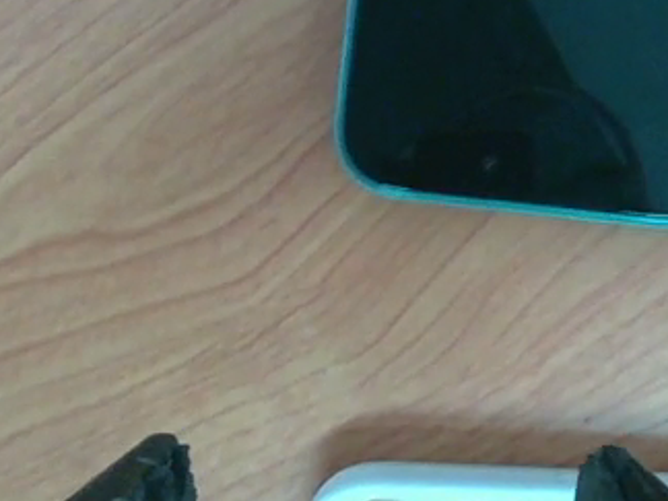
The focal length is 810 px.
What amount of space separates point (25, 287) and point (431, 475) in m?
0.089

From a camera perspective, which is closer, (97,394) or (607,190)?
(607,190)

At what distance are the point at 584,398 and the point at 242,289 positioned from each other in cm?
6.9

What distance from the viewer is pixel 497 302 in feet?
0.504

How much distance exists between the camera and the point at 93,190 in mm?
164

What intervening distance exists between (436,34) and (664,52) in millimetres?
40

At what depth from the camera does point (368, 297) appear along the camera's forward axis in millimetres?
157

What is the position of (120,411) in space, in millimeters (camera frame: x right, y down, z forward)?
(-43, 32, 168)

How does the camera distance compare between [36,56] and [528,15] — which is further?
[36,56]

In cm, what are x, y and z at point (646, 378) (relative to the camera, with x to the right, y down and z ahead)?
(5.9, 2.4, 15.1)

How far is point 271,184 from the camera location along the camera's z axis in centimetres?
15.8

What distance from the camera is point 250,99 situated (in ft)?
0.515

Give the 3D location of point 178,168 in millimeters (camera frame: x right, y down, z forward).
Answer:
(-31, -16, 161)

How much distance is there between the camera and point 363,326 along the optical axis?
158 millimetres

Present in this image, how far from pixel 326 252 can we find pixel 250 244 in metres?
0.015

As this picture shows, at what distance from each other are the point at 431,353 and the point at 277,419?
3.3 cm

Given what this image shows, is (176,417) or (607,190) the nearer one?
(607,190)

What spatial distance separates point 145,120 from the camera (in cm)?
16.1

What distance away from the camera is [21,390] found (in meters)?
0.171

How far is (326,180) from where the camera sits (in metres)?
0.156

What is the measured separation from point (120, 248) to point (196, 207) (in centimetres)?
1.8
